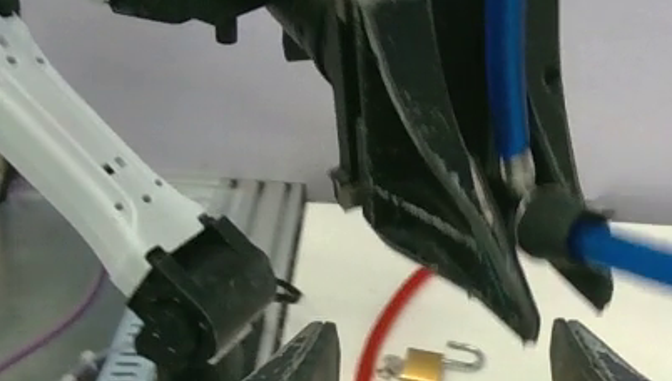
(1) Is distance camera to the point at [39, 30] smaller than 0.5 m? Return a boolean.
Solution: false
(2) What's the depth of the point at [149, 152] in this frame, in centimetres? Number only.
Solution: 83.5
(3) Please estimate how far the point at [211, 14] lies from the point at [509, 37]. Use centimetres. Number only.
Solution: 15.6
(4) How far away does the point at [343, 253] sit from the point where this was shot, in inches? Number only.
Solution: 28.7
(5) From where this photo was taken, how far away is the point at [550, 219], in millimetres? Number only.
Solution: 217
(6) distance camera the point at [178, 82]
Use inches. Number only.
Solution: 31.0
